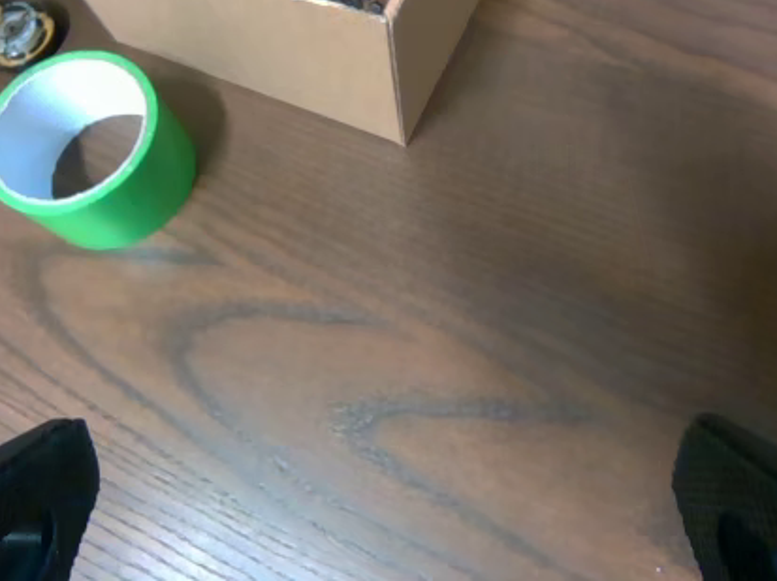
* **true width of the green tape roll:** 9.9 cm
